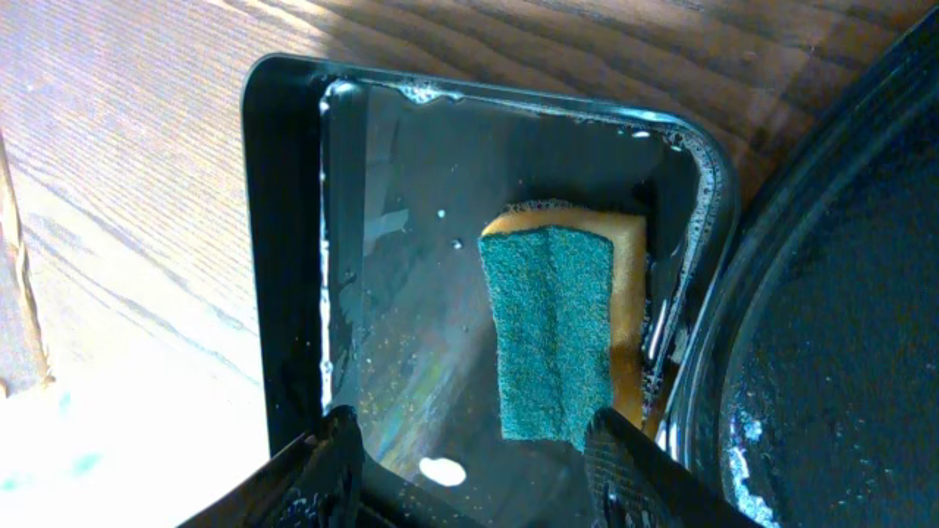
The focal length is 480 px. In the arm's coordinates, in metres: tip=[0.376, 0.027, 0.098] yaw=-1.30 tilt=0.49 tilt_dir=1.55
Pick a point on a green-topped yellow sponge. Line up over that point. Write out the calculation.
Green-topped yellow sponge: at (552, 338)
Going straight down, the gripper lands at: (574, 304)
Error right in the picture ≈ -0.007 m
Error up in the picture ≈ -0.015 m
Picture right, in the arm's axes = (cos(yaw), sin(yaw)) = (cos(-1.30), sin(-1.30)) = (0.267, -0.964)
Picture up, in the arm's axes = (-sin(yaw), cos(yaw)) = (0.964, 0.267)
Move = error right × picture right + error up × picture up = -0.007 × (0.267, -0.964) + (-0.015) × (0.964, 0.267) = (-0.016, 0.003) m
Goal = tip + move = (0.376, 0.027) + (-0.016, 0.003) = (0.360, 0.030) m
Distance to move = √((-0.016)² + 0.003²) = 0.016 m
Lined up to begin with (within 0.02 m)? 0.016 < 0.02, so yes
